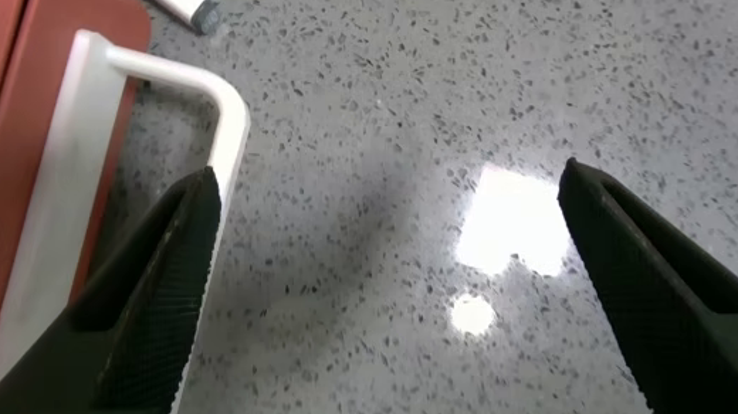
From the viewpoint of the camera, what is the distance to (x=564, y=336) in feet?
0.699

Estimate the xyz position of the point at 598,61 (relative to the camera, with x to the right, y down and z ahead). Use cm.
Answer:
(10.6, -6.8, 21.4)

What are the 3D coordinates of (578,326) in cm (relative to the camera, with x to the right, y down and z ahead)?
(9.6, 5.5, 21.4)

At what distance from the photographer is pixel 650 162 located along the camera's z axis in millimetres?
217

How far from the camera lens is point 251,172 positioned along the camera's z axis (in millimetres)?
199

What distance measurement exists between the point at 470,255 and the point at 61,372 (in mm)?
168

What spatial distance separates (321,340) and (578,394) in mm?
121

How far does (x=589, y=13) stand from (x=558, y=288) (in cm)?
12.8

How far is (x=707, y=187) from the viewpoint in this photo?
220 mm

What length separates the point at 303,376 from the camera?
201mm

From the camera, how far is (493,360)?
0.210 m

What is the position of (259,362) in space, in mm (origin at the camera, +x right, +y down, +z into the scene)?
(-48, 68, 199)

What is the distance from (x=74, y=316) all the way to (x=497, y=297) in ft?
0.567

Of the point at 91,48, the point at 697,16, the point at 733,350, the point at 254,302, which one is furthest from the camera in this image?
the point at 697,16

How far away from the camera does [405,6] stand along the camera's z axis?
0.674ft

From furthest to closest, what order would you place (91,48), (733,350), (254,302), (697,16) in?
(697,16), (254,302), (91,48), (733,350)

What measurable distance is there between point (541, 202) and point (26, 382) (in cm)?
19.7

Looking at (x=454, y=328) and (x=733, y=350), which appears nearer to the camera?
(x=733, y=350)

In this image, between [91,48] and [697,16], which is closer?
[91,48]

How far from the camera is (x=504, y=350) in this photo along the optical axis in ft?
0.690

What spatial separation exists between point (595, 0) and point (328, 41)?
0.126m

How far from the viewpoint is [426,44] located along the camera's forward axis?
20.6 centimetres
